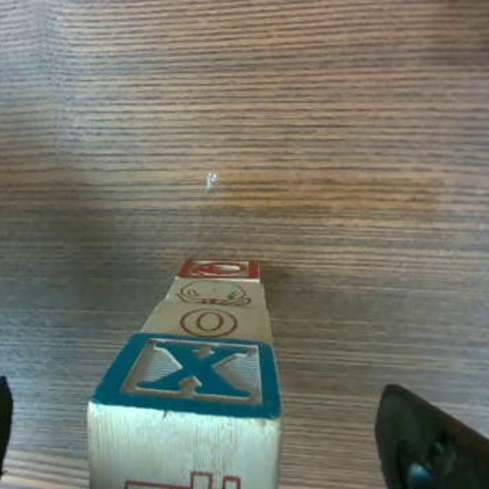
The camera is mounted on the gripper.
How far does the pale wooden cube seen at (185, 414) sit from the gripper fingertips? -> 1.2 in.
